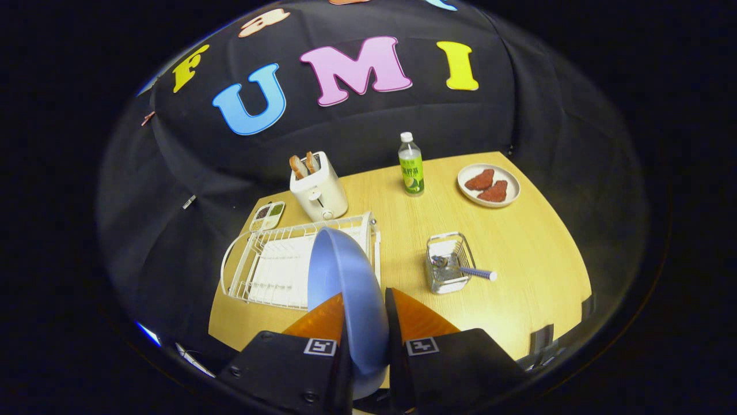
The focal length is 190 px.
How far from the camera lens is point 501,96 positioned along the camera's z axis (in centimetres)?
53.7

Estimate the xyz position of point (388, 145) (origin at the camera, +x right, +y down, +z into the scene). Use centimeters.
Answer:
(6.0, -32.5, 72.2)

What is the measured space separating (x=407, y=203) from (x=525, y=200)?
371 mm

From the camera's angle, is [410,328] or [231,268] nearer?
[410,328]

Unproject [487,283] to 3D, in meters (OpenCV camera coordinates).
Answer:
(0.237, 0.165, 0.317)

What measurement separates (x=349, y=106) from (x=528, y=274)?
2.606 ft

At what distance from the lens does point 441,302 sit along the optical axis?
326 mm

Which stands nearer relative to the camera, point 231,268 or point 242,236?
point 231,268

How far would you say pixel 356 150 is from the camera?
72.5 centimetres

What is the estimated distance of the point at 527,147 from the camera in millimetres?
659

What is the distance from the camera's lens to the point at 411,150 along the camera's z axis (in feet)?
1.503

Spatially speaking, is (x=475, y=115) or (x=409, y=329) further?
(x=475, y=115)

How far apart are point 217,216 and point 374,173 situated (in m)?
0.924

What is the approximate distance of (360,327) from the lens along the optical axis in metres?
0.082

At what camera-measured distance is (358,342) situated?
0.073 meters

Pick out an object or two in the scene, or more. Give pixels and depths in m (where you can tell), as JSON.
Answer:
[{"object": "small wire basket", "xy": [448, 271]}, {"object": "seasoning tray", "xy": [267, 215], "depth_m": 0.666}]

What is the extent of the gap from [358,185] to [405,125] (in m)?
0.333

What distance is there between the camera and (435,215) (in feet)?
1.624
